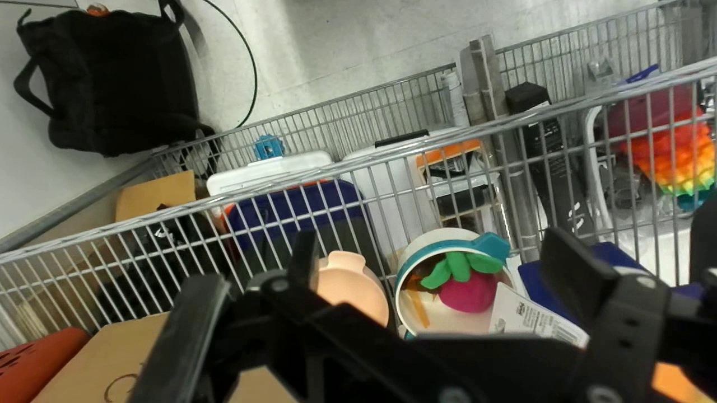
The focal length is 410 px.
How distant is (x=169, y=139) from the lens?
1.005 metres

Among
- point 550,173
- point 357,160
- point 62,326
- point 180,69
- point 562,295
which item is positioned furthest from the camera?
point 180,69

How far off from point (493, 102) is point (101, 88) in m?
0.801

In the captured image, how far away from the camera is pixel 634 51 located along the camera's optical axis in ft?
3.151

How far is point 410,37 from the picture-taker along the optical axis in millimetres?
1056

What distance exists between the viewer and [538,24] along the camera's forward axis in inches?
40.00

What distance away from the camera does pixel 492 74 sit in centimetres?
89.9

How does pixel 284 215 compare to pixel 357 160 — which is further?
pixel 284 215

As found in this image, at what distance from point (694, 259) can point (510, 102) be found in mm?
550

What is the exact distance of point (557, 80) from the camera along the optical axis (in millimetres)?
961

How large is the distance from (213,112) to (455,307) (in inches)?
37.40

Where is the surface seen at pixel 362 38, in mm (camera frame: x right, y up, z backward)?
(12, 423, -1067)

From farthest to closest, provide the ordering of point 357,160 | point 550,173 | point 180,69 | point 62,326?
point 180,69 → point 550,173 → point 62,326 → point 357,160

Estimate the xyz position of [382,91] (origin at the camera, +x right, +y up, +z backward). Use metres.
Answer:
(0.061, 0.274, -1.023)

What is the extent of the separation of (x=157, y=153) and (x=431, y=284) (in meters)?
0.952

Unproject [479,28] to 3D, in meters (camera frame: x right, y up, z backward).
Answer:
(0.306, 0.436, -1.033)

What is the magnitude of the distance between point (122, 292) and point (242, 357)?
888 millimetres

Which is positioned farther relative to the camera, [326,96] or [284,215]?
[326,96]

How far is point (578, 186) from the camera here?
91.0 centimetres

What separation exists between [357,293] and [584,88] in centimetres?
79.2

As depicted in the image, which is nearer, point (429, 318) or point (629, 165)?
point (429, 318)

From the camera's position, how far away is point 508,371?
84 millimetres

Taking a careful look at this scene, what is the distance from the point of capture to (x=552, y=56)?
0.950m
